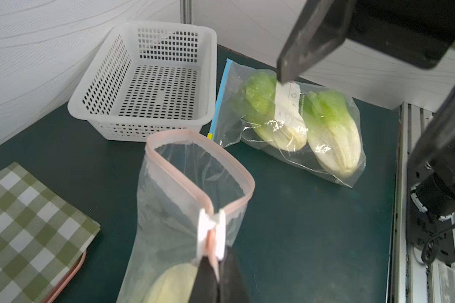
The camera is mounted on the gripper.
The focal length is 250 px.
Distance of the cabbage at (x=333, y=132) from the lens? Approximately 47 cm.
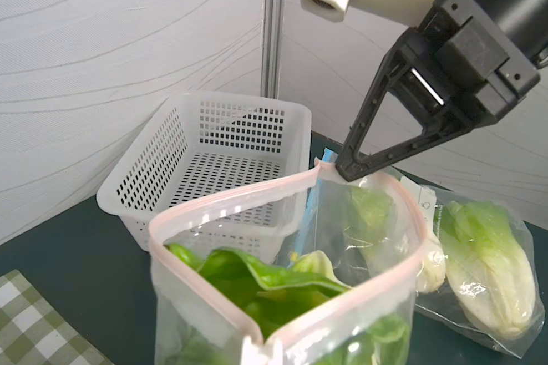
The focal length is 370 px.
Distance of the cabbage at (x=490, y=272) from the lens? Approximately 45 cm.
